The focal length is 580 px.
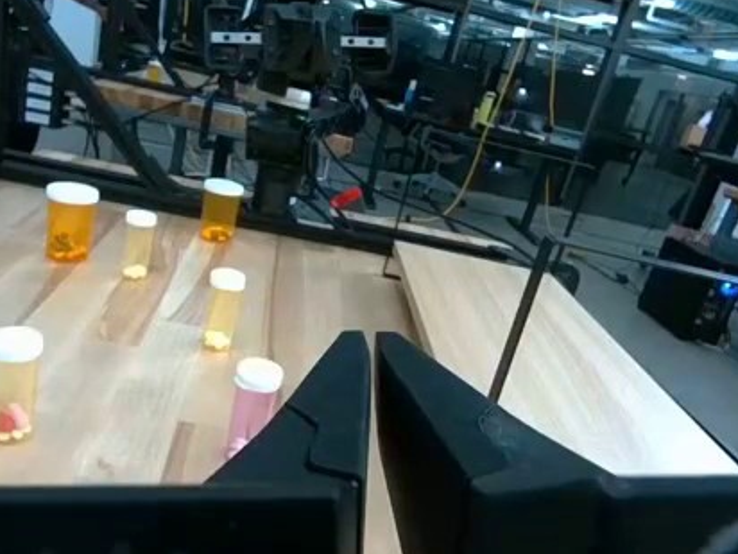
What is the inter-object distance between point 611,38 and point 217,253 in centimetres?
435.9

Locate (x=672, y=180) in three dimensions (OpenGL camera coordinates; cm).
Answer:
(223.5, 71.9, -446.2)

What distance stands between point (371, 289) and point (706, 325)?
3.226 m

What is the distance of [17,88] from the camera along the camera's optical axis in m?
0.666

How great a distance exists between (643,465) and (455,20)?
433.6 centimetres

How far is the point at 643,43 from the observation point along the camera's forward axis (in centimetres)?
423.4

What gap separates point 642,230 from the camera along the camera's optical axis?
4.566 meters

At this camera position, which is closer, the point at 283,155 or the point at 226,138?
the point at 283,155

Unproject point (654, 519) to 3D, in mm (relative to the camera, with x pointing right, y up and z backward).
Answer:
(17, -15, -38)

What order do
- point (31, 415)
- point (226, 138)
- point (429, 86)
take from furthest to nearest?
point (429, 86) → point (226, 138) → point (31, 415)

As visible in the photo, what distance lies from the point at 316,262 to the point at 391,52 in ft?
0.822

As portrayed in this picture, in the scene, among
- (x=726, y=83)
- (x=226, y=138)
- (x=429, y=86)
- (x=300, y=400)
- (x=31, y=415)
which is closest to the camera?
(x=300, y=400)

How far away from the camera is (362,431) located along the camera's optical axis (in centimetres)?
7.0

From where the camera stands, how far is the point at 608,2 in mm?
4153

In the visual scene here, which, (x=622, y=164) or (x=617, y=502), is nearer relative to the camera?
(x=617, y=502)

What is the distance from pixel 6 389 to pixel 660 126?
15.750 feet

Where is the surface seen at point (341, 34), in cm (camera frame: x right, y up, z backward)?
(-2.8, 23.8, -56.8)

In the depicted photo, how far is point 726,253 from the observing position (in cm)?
331.7

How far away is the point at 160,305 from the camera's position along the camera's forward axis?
0.495 m

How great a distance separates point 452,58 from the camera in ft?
13.848

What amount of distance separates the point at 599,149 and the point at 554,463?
4.722 m

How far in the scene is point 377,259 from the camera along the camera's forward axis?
2.476 ft

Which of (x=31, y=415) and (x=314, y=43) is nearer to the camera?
(x=31, y=415)
